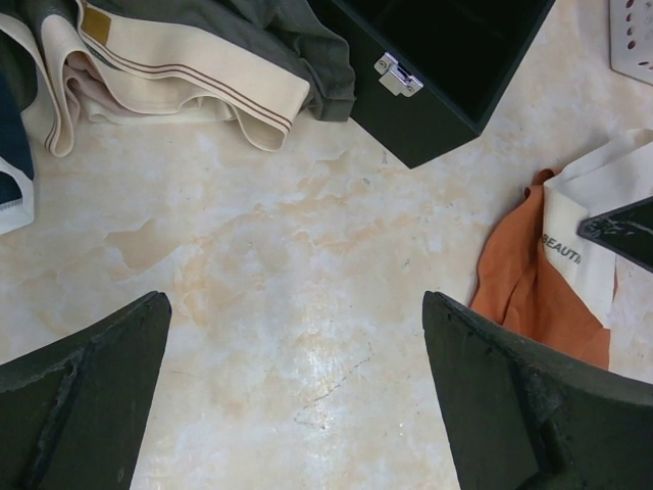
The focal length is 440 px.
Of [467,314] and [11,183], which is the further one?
[11,183]

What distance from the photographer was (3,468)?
0.063m

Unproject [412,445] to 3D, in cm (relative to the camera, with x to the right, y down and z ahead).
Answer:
(6.2, 14.5, 32.4)

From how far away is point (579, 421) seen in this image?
0.069 metres

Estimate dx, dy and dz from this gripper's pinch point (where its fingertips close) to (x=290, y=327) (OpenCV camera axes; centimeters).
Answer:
(-1.4, 3.6, 14.9)

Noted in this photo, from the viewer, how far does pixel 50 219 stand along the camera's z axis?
246mm

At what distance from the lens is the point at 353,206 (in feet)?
1.075

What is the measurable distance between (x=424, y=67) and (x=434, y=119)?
0.048 metres

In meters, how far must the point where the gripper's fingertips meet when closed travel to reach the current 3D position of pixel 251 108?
0.148

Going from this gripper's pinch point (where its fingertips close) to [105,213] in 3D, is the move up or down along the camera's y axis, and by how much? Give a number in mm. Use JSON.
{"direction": "up", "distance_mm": 38}

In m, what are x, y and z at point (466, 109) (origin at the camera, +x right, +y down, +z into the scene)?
(0.094, -0.091, 0.304)

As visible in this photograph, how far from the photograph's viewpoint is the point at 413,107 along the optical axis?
29.1 cm

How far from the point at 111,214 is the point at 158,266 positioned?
42mm

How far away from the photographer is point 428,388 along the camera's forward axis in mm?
334

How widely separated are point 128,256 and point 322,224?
0.133m

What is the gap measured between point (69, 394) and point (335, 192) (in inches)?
10.12

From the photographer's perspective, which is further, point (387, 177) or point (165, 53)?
point (387, 177)

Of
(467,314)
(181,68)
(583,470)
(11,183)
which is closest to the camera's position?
(583,470)

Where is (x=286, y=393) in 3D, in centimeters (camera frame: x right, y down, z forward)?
(-2.7, 9.8, 29.1)

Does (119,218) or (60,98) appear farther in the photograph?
(119,218)

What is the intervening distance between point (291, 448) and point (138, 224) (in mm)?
176

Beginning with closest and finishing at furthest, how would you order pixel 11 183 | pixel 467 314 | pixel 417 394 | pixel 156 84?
1. pixel 467 314
2. pixel 11 183
3. pixel 156 84
4. pixel 417 394

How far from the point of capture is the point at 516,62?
0.302 metres

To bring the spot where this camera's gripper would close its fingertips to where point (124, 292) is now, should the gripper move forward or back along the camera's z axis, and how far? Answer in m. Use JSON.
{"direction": "forward", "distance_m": 0.109}

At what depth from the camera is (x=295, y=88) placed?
260 millimetres

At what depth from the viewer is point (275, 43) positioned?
0.857 ft

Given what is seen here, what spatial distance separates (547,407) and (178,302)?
0.233 metres
